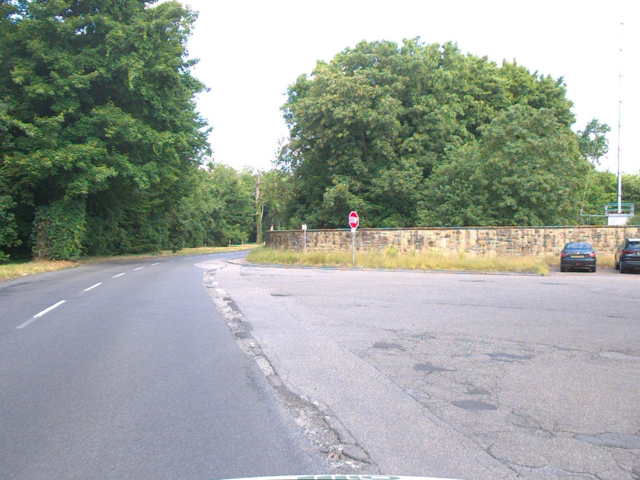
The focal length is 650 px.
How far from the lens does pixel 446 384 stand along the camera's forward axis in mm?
6958

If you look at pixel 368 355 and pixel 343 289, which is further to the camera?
pixel 343 289

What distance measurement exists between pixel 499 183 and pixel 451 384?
4473 centimetres

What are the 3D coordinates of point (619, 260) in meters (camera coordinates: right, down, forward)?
(14.68, 0.96, 31.81)

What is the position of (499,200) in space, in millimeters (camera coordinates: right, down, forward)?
(13841, -2910, 50026)

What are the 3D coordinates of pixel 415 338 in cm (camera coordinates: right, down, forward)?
(146, 143, 989)

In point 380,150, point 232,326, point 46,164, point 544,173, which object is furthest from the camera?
point 380,150

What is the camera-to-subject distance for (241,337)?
378 inches

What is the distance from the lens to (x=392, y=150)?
2468 inches

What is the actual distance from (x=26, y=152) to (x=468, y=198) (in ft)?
104

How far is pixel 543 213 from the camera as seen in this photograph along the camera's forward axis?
5204 cm

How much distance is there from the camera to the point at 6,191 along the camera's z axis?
106ft

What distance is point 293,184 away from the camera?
6069cm

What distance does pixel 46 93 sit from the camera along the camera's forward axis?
3098 centimetres

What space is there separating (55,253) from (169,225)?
74.7 feet

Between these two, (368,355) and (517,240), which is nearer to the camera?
(368,355)

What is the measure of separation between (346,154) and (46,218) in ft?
101

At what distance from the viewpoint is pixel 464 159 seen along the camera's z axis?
51459mm

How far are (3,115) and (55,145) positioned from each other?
3128 millimetres

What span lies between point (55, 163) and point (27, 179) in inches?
147

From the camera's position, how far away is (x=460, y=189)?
5038cm

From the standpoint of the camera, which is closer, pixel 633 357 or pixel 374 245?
pixel 633 357

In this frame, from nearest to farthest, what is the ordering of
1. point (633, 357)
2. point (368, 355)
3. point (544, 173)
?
point (368, 355) → point (633, 357) → point (544, 173)
